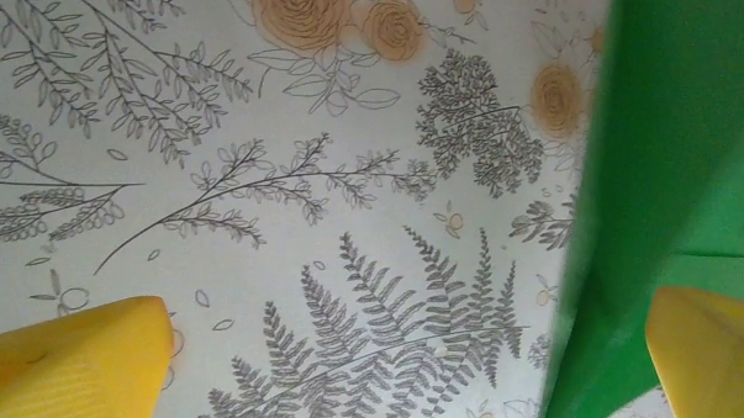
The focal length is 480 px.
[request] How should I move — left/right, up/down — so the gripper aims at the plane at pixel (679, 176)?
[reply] Right 7.2 cm, up 0.8 cm
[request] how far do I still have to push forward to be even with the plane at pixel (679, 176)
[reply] ~4.0 cm
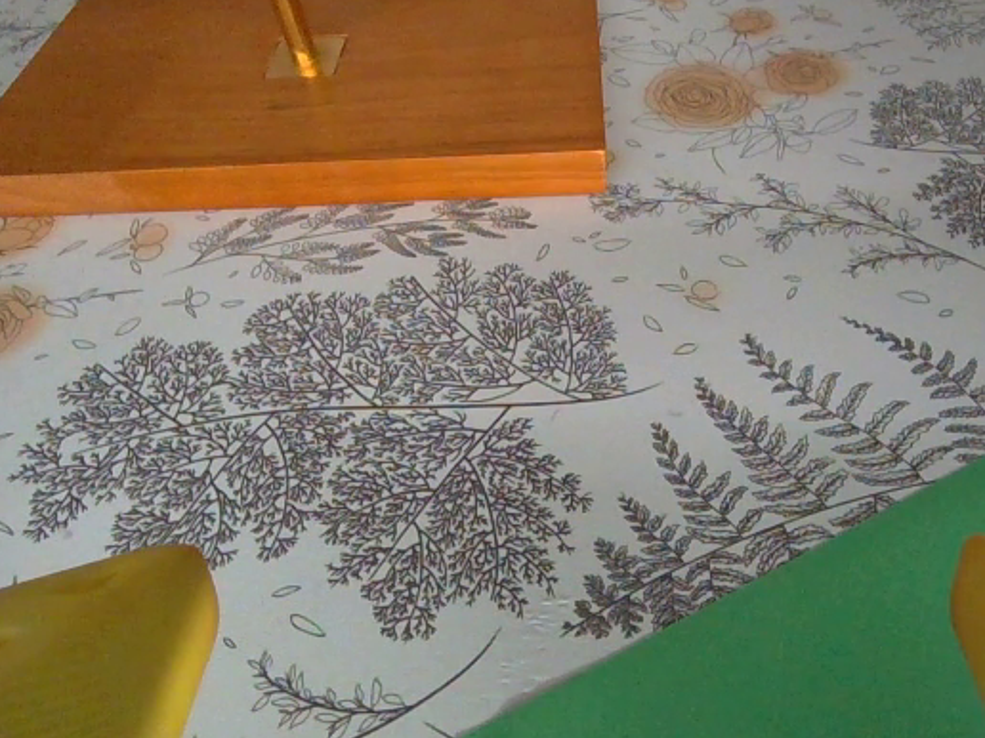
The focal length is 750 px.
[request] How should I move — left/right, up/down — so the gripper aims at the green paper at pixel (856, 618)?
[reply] Right 5.8 cm, down 5.6 cm
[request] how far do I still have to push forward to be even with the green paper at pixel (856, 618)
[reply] ~4.2 cm
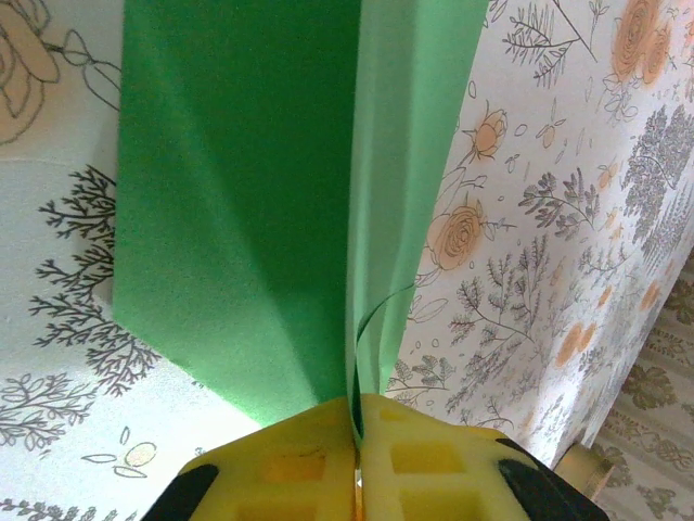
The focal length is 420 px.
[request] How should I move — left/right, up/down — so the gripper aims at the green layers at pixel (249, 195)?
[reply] Left 2.4 cm, up 4.4 cm
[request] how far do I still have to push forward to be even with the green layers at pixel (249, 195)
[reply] ~2.1 cm
